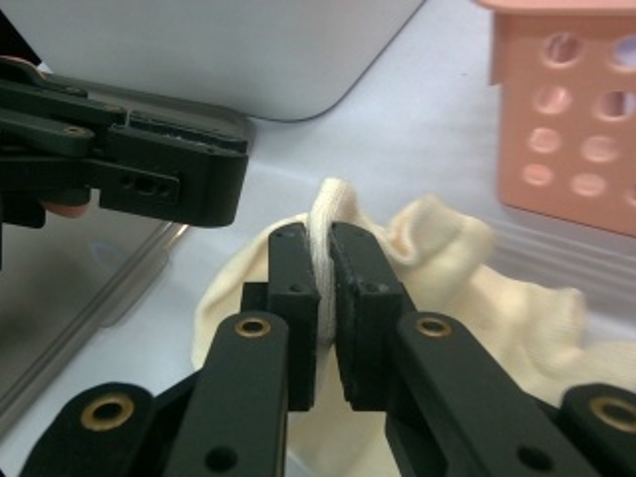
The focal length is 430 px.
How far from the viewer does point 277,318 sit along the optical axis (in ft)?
0.228

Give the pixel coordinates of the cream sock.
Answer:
(418, 289)

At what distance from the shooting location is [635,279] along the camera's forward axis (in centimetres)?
14.6

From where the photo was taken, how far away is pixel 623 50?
11.0cm

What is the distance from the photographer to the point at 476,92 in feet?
0.728

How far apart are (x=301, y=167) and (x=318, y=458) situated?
142mm

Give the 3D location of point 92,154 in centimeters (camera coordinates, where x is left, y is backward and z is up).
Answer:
(6.3, -11.6, 2.4)

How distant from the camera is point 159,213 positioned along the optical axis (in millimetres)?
123

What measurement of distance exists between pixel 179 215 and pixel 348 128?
129 mm

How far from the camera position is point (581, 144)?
135 millimetres

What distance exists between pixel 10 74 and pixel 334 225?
0.131 metres

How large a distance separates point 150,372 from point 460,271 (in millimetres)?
122

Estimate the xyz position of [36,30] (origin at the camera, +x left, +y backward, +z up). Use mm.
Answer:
(209, -302, 155)

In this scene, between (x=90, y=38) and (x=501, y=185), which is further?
(x=90, y=38)

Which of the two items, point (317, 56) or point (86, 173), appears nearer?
point (86, 173)

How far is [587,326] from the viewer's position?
13.7 centimetres

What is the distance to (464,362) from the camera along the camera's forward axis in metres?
0.063

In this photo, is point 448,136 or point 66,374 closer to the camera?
point 66,374
